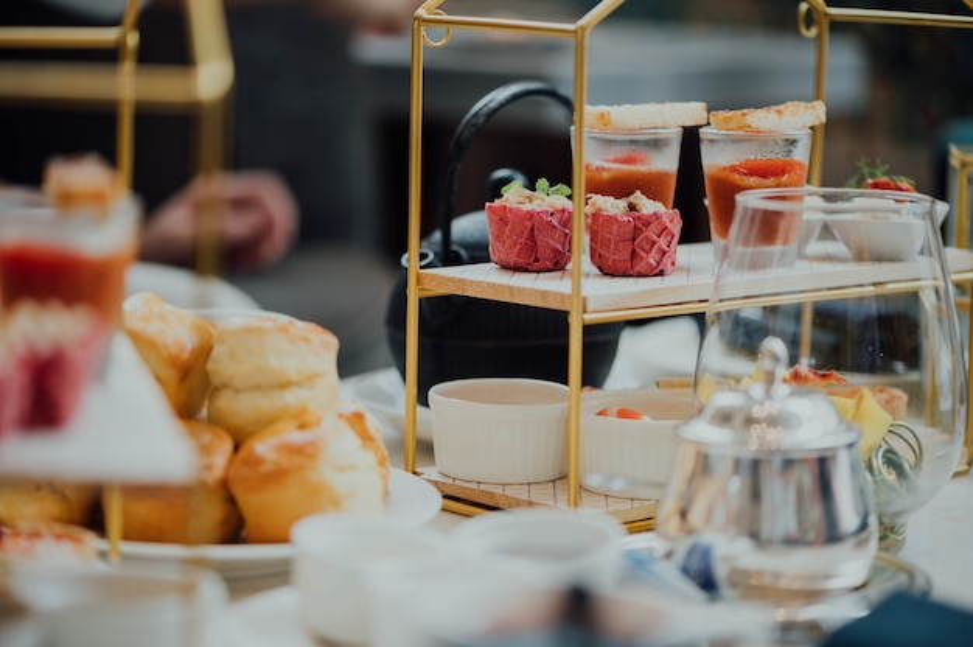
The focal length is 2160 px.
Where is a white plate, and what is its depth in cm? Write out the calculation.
Pixel: (280, 556)
Edge pixels: (103, 549), (442, 500)
Apparent size = √((442 - 103)² + (549 - 500)²) = 343 px
Real size ≈ 16.4 cm
Depth = focal length · real size / apparent size = 2160 · 16.4 / 343 = 103.3 cm
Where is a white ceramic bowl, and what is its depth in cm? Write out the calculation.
Pixel: (547, 545)
Edge pixels: (451, 534), (622, 554)
Apparent size = √((622 - 451)² + (554 - 534)²) = 172 px
Real size ≈ 7.3 cm
Depth = focal length · real size / apparent size = 2160 · 7.3 / 172 = 91.7 cm
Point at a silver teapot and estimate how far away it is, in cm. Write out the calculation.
Pixel: (771, 493)
Edge pixels: (762, 344), (787, 593)
Apparent size = √((787 - 762)² + (593 - 344)²) = 250 px
Real size ≈ 11.0 cm
Depth = focal length · real size / apparent size = 2160 · 11.0 / 250 = 95.0 cm
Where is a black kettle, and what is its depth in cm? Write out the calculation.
Pixel: (488, 321)
Edge pixels: (470, 112), (498, 377)
Apparent size = √((498 - 470)² + (377 - 112)²) = 266 px
Real size ≈ 15.5 cm
Depth = focal length · real size / apparent size = 2160 · 15.5 / 266 = 125.9 cm
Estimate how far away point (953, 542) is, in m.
1.132
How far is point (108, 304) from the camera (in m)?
0.848
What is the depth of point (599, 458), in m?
1.158
